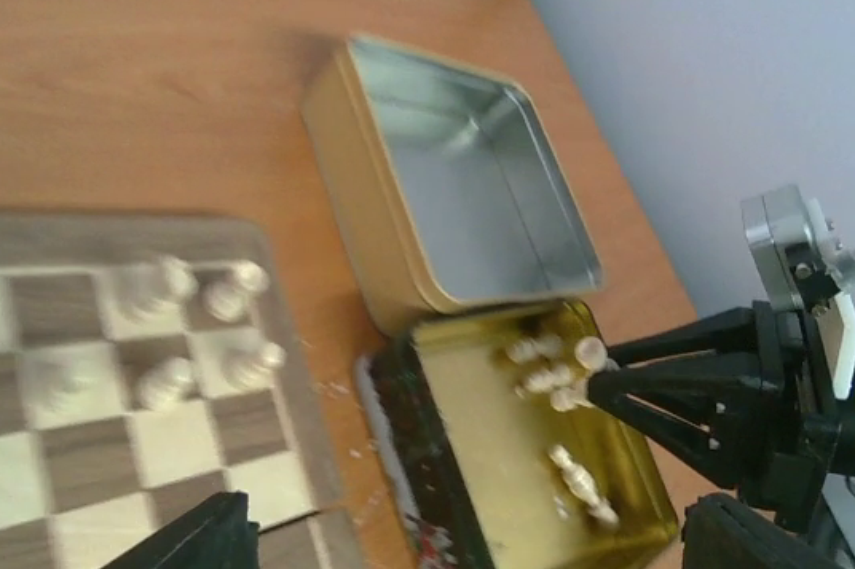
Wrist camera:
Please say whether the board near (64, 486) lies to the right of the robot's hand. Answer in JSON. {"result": false}
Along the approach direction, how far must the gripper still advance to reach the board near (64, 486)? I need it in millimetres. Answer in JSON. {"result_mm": 93}
